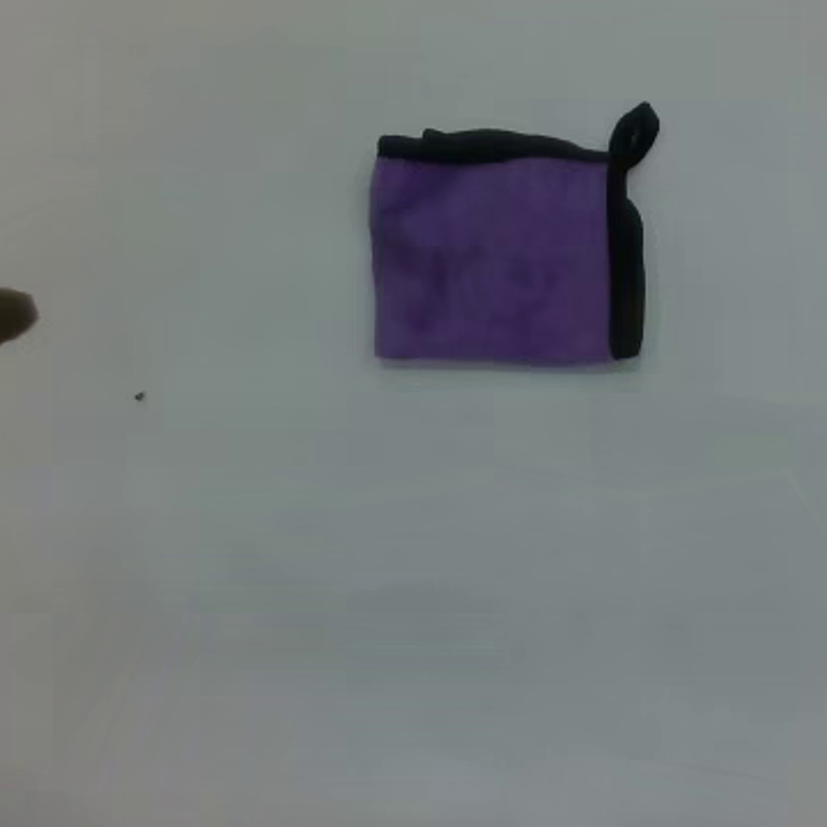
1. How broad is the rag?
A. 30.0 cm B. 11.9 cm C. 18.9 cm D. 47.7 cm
B.
